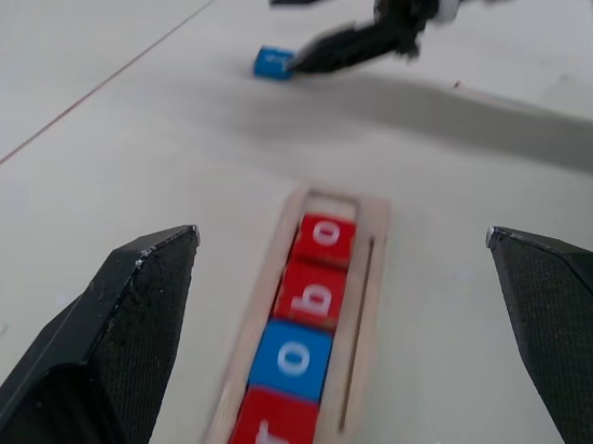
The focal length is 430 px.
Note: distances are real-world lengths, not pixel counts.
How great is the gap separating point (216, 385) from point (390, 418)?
7.6 cm

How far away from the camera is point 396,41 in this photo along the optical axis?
26.7 cm

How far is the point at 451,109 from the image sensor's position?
325 mm

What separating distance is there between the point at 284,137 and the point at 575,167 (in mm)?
209

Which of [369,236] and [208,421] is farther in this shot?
[369,236]

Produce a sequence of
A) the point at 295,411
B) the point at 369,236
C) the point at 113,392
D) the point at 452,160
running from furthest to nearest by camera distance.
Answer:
1. the point at 452,160
2. the point at 369,236
3. the point at 295,411
4. the point at 113,392

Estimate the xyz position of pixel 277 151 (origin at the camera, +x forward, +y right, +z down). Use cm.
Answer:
(28.1, -1.2, -4.7)

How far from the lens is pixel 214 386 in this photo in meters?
0.186

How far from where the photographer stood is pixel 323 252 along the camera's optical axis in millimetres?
222

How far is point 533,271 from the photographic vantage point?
0.082m

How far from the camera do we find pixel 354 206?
253 millimetres

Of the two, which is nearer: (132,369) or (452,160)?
(132,369)

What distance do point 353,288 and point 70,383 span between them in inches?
6.73

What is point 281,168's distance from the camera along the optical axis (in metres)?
0.272

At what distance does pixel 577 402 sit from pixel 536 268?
24 millimetres

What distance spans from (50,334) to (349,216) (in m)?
0.198

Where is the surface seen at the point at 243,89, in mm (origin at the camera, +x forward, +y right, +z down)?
(320, -40, -100)

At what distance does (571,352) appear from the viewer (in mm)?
70

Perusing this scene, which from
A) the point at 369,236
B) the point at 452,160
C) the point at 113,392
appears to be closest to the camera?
the point at 113,392

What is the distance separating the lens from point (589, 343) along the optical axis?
0.217 ft

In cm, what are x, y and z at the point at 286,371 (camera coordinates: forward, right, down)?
(18.4, -0.4, 6.4)

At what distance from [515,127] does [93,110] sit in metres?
0.310

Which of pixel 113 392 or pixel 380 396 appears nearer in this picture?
pixel 113 392
